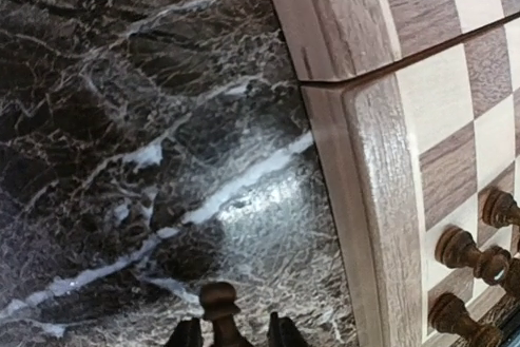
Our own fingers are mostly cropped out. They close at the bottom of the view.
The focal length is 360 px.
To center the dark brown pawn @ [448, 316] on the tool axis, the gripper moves 3.4 inches to the right and 0.9 inches down.
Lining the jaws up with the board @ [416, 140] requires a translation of 2.1 inches to the right and 1.9 inches up.
